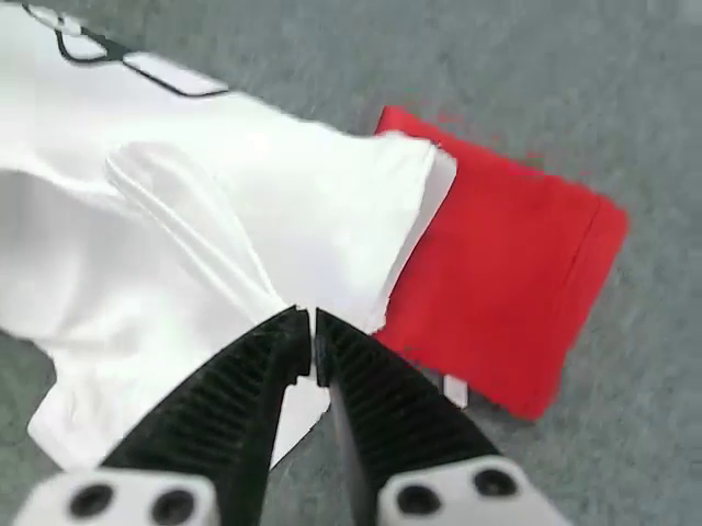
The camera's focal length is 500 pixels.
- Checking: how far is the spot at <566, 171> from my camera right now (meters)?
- 0.346 m.
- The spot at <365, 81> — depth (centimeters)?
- 30.3 cm.
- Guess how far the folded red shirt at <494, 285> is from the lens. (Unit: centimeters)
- 30.1 cm.
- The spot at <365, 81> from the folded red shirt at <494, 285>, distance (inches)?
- 5.7 in.
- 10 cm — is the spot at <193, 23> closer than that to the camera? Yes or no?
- No.
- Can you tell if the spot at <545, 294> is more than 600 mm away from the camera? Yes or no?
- No.
